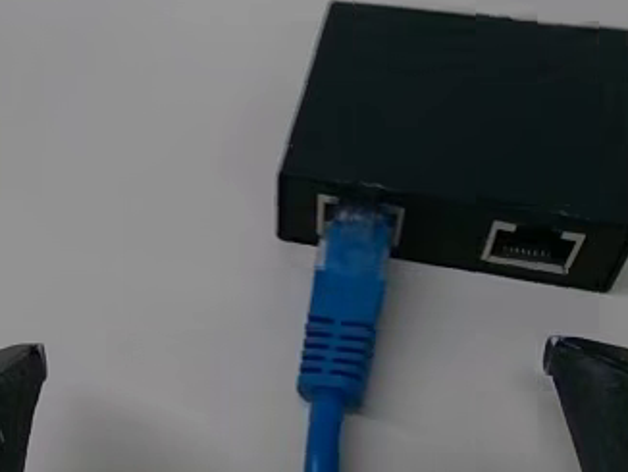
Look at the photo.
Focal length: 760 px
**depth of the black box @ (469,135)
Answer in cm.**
13.4 cm

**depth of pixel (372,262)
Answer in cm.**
12.6 cm

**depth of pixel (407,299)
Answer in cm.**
13.6 cm

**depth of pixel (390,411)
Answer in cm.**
12.2 cm

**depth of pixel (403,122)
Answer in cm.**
13.6 cm

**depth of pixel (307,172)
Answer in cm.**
12.9 cm

